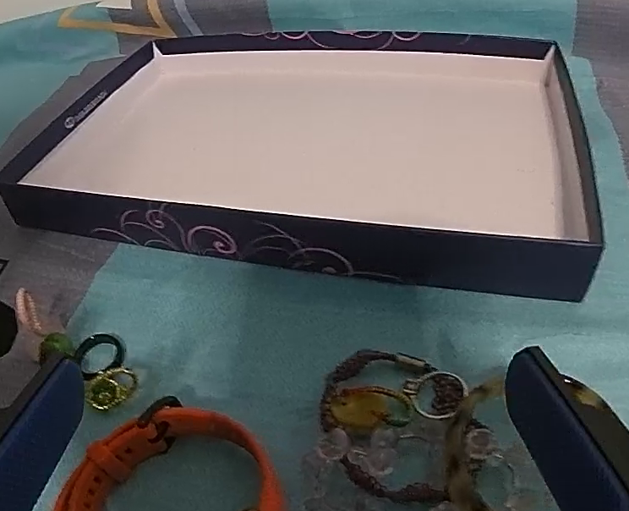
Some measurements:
Of the two, the point at (x=93, y=118) and the orange watch at pixel (x=178, y=500), which is closest to the camera? Answer in a sentence.
That would be the orange watch at pixel (x=178, y=500).
Please tell me the depth of the point at (x=246, y=447) as seen from the camera. Answer in a sentence.
It's about 15.4 cm away.
what is distance of the point at (x=469, y=296) to the camera
Answer in a sentence.
Its depth is about 19.5 cm.
Seen from the camera, which is farther off, the point at (x=10, y=420) or the point at (x=319, y=344)? Answer in a sentence.
The point at (x=319, y=344) is farther.
From where this photo was taken, how far away is the point at (x=251, y=48)? Answer in a sentence.
I'd estimate 34.7 cm.
Is the point at (x=276, y=76) nearer than 50 cm to the camera or not? True or false?
true
